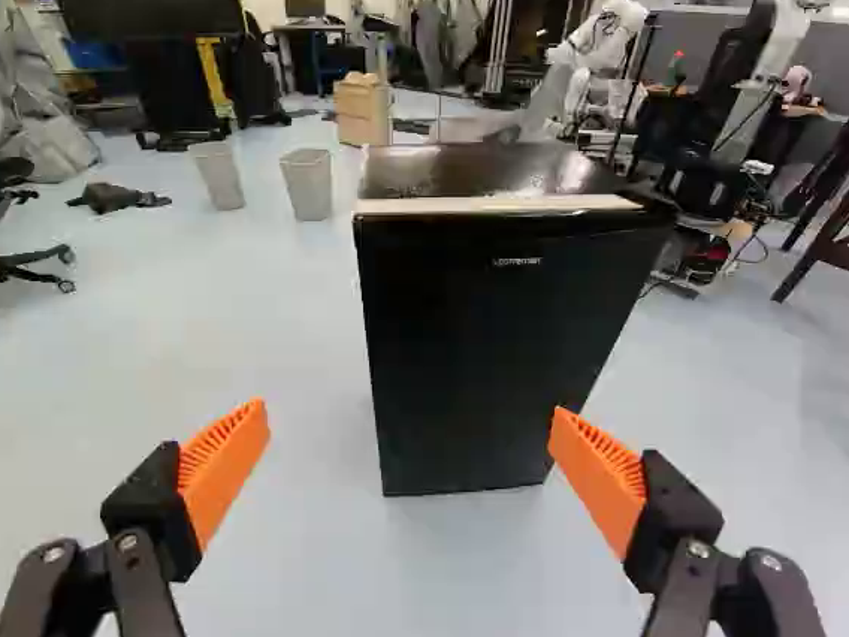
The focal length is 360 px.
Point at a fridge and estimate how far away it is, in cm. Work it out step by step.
Location: (483, 347)
Edges: (365, 325), (636, 302)
Size in pixels = √((636 − 365)² + (325 − 302)²) = 272 px
Real size ≈ 45.5 cm
Depth = focal length × real size / size in pixels = 360 × 45.5 / 272 = 60.2 cm
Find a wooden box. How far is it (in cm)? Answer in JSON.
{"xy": [363, 108], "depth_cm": 320.0}
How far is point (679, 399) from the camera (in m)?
1.25
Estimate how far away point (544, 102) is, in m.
2.83
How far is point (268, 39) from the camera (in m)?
5.84
